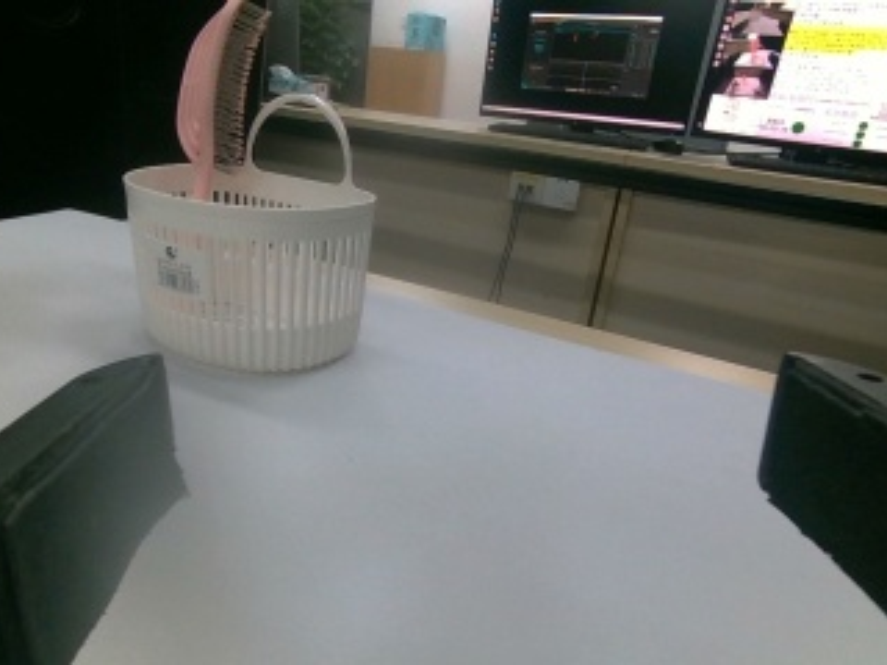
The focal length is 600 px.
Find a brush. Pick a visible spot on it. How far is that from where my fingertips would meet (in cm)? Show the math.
Where the fingertips would meet: pixel (459, 366), depth ≈ 11.2 cm
Brush: pixel (212, 103), depth ≈ 38.6 cm
Forward = object depth − fingertip depth = 38.6 − 11.2 = 27.4 cm
Right of the fingertips ≈ -13.7 cm
Down from the fingertips ≈ -15.3 cm
Distance = √(forward² + right² + down²) = √(27.4² + (-13.7)² + (-15.3)²) = 34.2 cm
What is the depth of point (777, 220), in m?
1.301
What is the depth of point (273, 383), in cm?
35.3
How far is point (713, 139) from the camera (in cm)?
159.9
